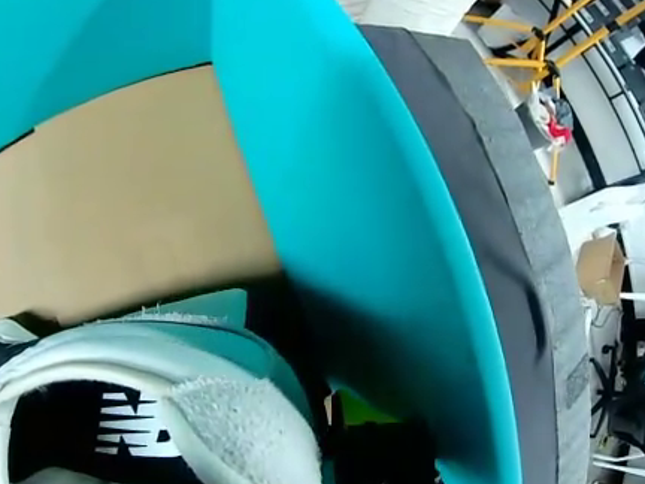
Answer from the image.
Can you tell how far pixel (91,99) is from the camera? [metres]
Around 0.163 m
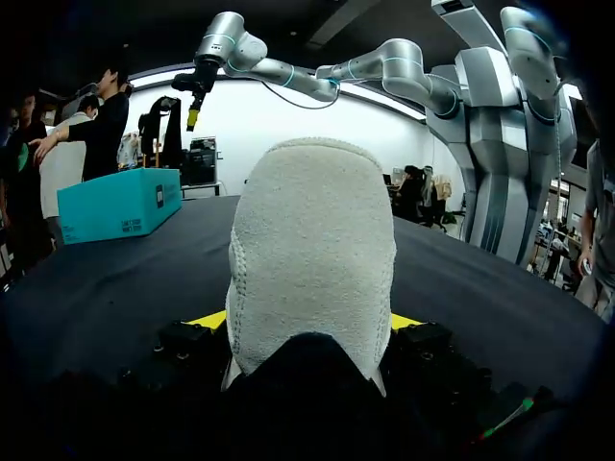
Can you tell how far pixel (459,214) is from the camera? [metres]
Around 3.818 m
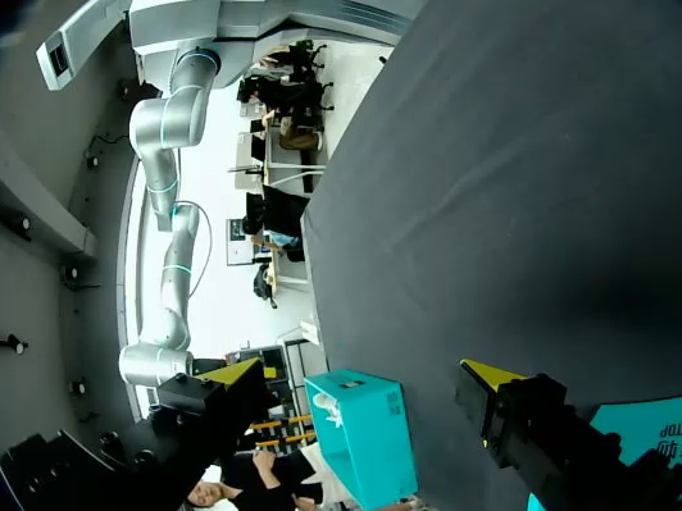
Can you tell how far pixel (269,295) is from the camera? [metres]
Around 3.013 m
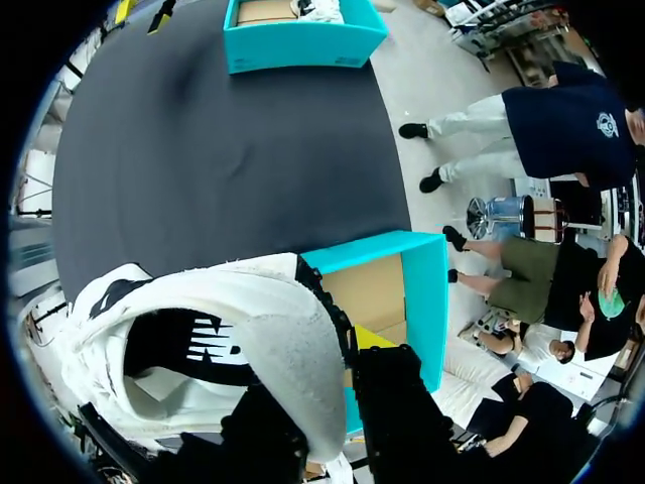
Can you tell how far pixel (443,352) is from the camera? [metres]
Around 0.351 m
